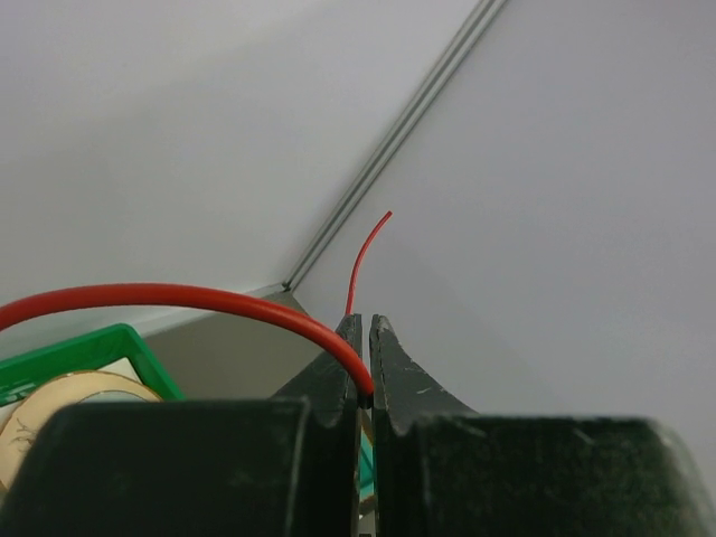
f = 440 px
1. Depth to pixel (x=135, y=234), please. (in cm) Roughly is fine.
60 centimetres.
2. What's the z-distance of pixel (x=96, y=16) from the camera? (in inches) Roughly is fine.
15 inches.
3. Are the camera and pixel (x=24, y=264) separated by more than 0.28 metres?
Yes.
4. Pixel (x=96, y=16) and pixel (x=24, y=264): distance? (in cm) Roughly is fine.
30 centimetres.
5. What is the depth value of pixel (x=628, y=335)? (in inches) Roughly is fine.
29 inches.
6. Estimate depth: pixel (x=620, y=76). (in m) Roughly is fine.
0.68 metres.
